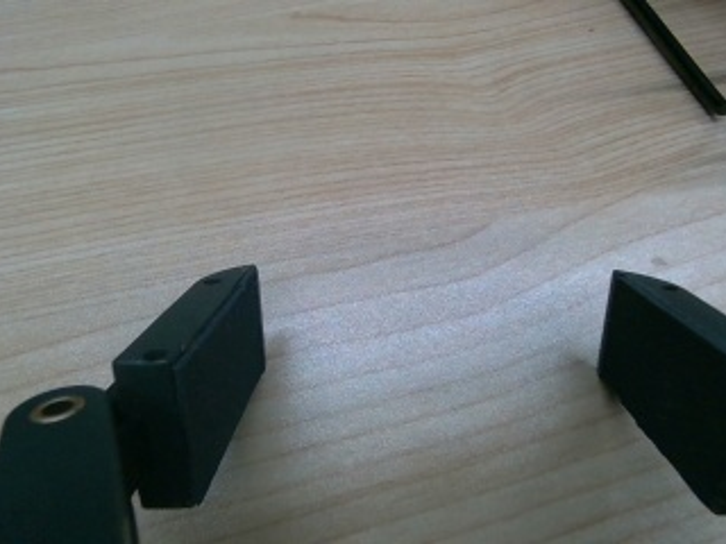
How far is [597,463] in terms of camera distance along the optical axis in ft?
0.309

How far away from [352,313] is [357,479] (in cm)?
3.5

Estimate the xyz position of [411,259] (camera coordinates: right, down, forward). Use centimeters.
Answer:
(1.2, -0.3, 11.8)

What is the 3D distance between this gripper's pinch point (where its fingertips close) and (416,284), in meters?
0.006

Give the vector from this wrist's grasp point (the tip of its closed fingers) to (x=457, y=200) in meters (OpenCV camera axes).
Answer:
(0.009, -0.026, 0.013)

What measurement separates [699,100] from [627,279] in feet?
0.306

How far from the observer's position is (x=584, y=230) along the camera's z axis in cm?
12.0

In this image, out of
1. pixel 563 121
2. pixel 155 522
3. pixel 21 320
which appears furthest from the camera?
pixel 563 121

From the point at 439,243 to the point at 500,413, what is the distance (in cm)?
4.2

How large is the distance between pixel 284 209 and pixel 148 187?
0.037m

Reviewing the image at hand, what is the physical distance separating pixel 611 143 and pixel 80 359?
0.143 meters

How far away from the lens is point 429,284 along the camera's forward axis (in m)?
0.115

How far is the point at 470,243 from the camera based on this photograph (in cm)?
11.9

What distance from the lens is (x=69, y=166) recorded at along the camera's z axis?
135 mm

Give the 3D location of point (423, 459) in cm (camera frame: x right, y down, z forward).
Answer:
(1.2, 3.7, 9.6)

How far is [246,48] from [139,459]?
0.433 ft

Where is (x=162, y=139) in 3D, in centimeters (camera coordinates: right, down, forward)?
(-5.6, -3.7, 13.9)

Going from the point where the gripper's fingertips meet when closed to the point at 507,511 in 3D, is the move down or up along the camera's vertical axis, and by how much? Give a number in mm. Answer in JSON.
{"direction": "down", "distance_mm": 37}

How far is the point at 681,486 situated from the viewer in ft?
0.300

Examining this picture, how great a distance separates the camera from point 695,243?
0.117 m

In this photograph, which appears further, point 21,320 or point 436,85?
point 436,85

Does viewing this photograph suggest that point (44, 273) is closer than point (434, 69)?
Yes

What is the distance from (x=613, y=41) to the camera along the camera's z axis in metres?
0.155

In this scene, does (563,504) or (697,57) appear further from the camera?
(697,57)

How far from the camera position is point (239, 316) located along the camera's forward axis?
0.268 feet

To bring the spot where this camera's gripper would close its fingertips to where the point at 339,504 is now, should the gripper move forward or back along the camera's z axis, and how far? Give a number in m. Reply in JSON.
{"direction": "back", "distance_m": 0.020}

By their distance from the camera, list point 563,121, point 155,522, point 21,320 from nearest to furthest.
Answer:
point 155,522
point 21,320
point 563,121
